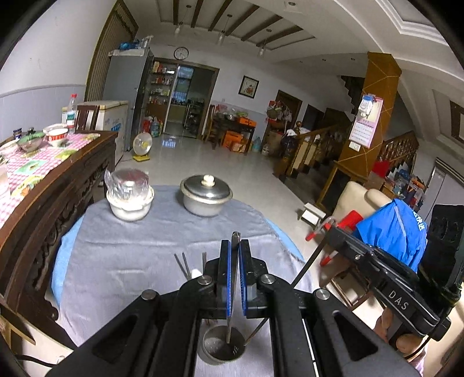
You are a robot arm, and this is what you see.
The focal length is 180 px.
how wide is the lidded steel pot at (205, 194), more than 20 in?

Nope.

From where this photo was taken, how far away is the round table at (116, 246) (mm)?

444 mm.

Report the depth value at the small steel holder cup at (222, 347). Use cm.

Estimated at 25.6 cm.

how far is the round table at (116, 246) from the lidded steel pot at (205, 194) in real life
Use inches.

Looks like 14.7 in.

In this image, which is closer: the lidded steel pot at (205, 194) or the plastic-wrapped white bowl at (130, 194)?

The plastic-wrapped white bowl is closest.

